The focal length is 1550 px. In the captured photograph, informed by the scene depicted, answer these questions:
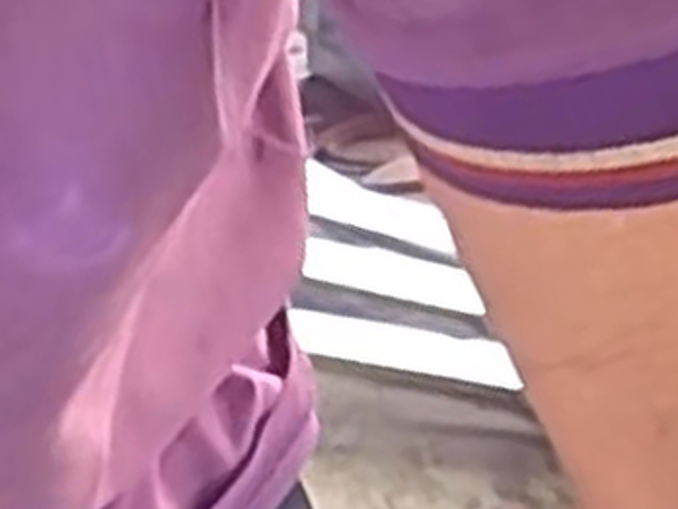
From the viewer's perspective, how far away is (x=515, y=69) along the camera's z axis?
0.656 feet

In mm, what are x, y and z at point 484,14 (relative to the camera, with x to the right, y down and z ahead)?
(18, -30, 198)

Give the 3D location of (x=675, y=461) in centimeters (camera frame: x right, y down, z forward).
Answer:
(4.9, 3.0, 23.4)

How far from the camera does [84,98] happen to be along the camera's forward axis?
0.822ft

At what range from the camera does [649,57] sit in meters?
0.195

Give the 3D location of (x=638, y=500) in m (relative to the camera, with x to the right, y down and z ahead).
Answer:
(0.046, 0.038, 0.248)

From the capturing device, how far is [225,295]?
447 millimetres

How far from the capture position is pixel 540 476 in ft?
6.386

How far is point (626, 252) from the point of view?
213mm

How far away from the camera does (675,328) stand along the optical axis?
21.8 centimetres

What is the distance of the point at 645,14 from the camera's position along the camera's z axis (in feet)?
0.630

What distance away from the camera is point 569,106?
0.200 m
